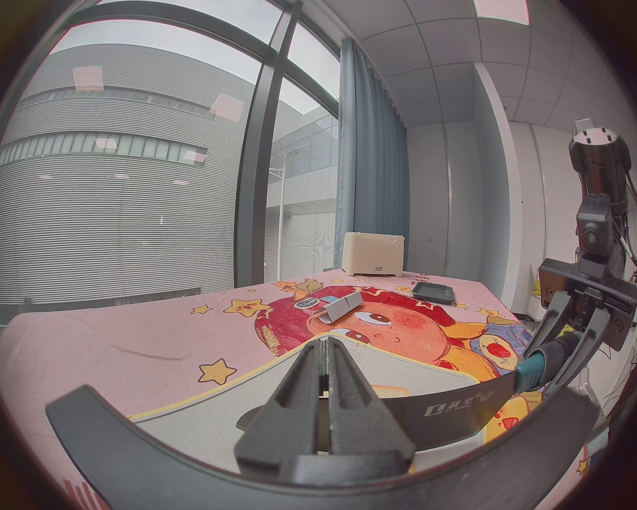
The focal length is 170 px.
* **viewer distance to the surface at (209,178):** 0.676 m
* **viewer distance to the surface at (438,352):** 0.175 m
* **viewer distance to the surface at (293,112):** 0.929 m
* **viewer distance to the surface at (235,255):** 0.819 m
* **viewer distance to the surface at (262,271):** 0.773 m
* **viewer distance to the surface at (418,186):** 2.570 m
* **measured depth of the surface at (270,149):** 0.730 m
